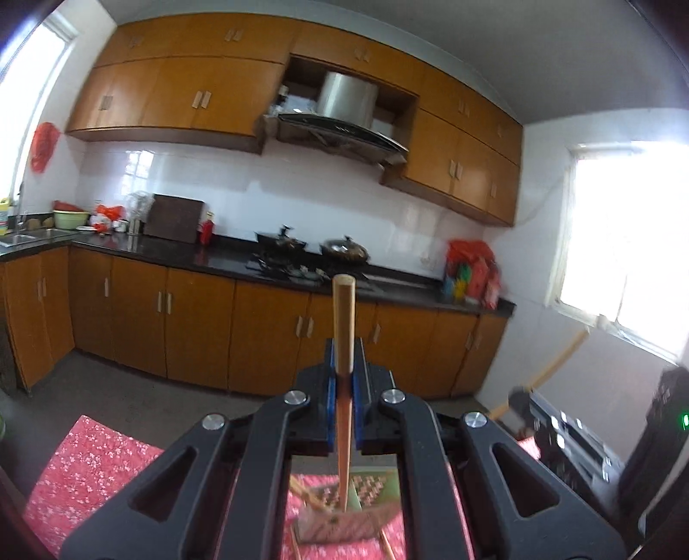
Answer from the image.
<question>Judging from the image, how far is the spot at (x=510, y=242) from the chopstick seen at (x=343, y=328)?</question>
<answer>Around 2268 mm</answer>
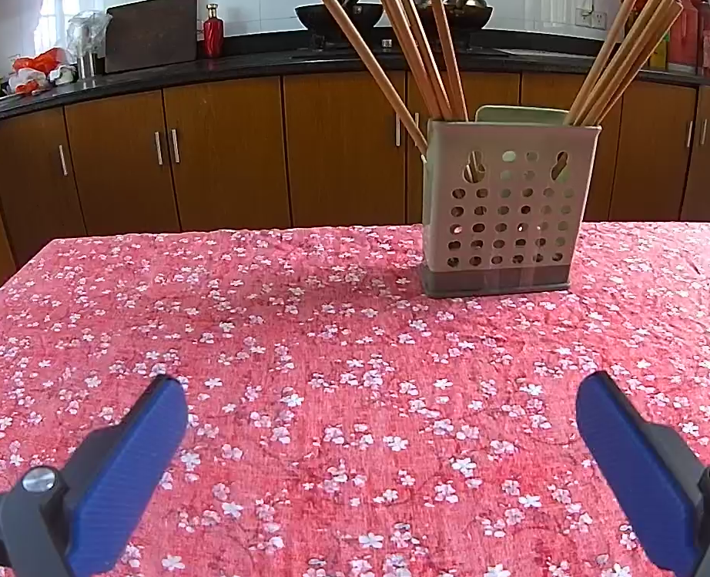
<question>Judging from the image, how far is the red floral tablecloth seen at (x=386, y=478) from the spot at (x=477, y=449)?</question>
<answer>Around 52 mm</answer>
